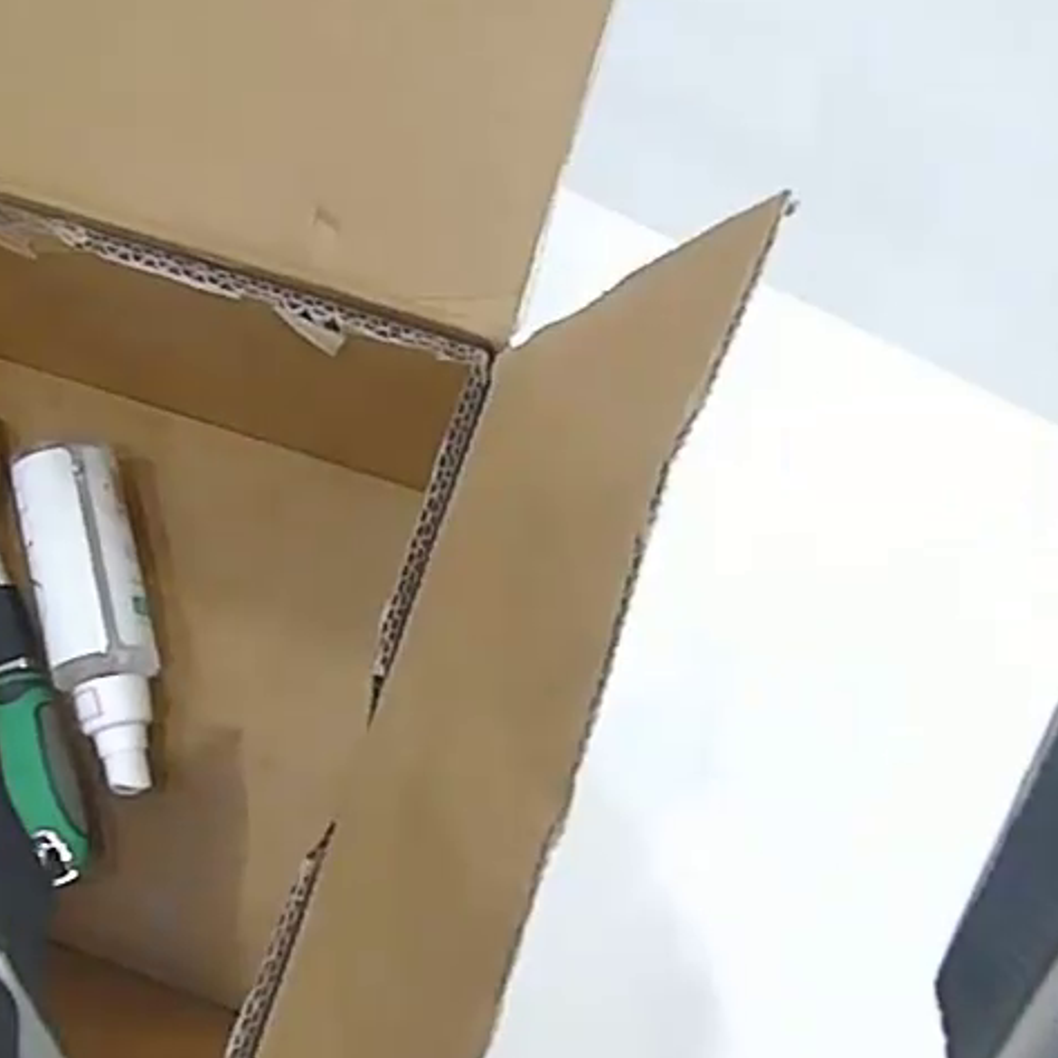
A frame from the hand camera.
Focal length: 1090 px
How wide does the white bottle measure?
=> 1.6 in
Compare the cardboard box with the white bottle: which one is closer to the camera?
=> The cardboard box
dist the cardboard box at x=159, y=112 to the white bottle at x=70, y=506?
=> 6.7 in
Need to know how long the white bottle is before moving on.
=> 5.3 in
